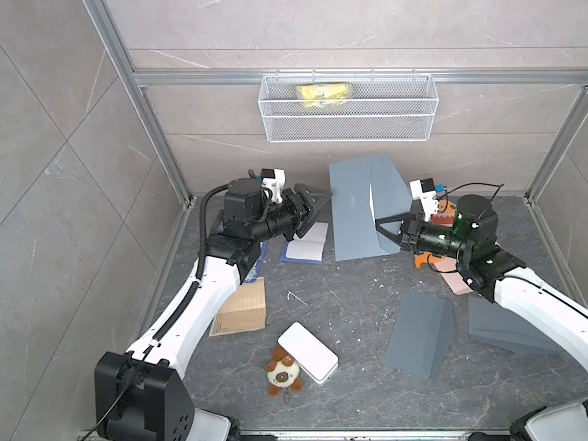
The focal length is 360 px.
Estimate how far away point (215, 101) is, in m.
1.00
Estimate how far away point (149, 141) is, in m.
1.06
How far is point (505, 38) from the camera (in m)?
0.88
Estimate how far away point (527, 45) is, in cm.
89.7
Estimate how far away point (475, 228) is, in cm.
60.1
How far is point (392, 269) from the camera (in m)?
1.05
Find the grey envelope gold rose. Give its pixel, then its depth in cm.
(421, 333), 91.9 cm
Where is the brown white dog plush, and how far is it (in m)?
(284, 370), 0.828 m
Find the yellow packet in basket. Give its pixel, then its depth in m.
(316, 95), 0.850 m
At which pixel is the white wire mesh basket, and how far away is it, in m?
(313, 107), 0.912 m
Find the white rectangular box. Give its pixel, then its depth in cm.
(310, 353), 84.2 cm
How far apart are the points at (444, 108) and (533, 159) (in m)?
0.38
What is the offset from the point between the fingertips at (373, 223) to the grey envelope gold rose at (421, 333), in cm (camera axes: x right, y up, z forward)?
13.7, -27.5, 17.7
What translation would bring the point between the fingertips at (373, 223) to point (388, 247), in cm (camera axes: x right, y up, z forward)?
2.7, -4.6, -2.6
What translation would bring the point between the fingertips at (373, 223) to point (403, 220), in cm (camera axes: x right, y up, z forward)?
5.6, 0.6, -3.8
